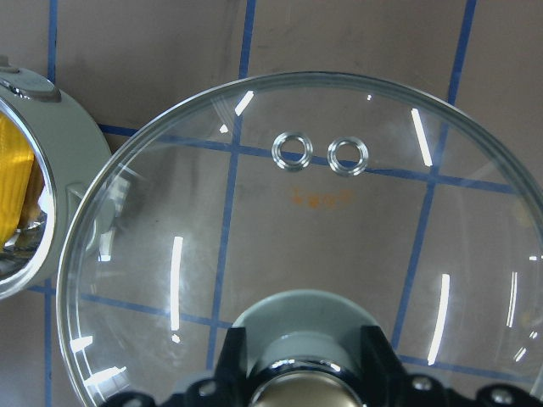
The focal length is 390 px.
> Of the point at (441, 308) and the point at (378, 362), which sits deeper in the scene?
The point at (441, 308) is more distant.
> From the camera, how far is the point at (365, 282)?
Roughly 47.1 cm from the viewpoint.
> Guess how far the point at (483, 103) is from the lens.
About 43.5 cm.
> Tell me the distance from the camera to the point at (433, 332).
The depth is 44.5 cm.
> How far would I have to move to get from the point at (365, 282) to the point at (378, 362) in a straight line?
Approximately 35.3 cm.
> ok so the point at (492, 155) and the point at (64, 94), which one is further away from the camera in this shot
The point at (64, 94), it's more distant.
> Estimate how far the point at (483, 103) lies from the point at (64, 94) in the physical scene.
Approximately 47.9 cm.
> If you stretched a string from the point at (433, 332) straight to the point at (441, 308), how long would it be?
roughly 2.9 cm
